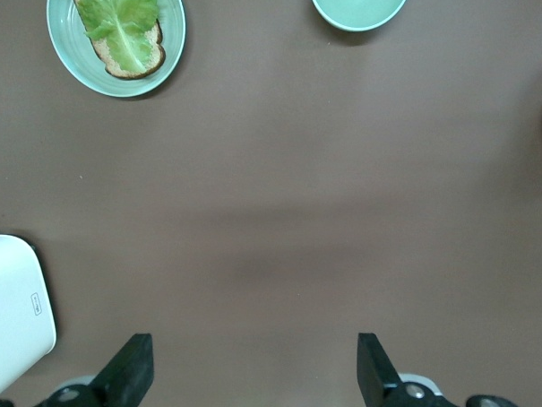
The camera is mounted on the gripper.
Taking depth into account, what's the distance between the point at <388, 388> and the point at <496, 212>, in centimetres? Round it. 54
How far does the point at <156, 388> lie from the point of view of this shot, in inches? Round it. 26
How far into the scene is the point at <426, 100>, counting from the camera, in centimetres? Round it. 51
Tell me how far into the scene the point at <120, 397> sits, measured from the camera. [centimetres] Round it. 12
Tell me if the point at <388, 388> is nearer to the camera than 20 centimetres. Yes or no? Yes.
